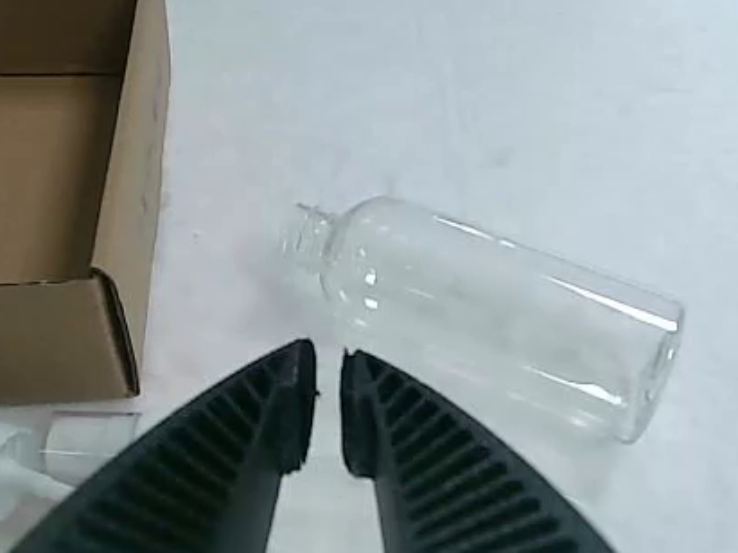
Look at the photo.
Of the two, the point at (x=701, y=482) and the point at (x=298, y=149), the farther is the point at (x=298, y=149).
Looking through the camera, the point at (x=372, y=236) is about 31.7 cm away.
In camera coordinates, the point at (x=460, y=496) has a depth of 10.0 cm.
